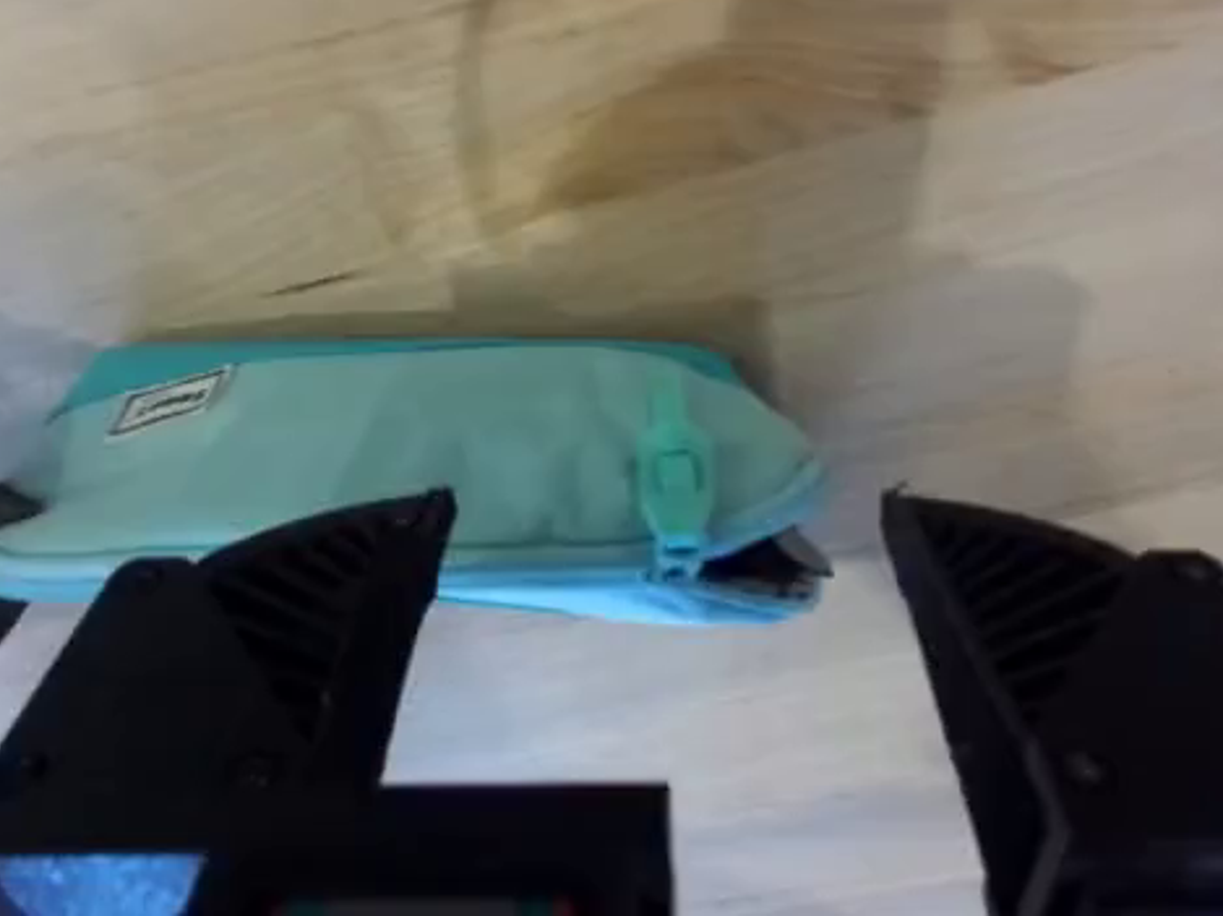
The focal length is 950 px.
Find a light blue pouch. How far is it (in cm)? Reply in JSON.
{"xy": [632, 476], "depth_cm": 23.5}
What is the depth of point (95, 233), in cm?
30.0
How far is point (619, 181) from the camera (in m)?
0.287
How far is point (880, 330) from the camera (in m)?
0.299
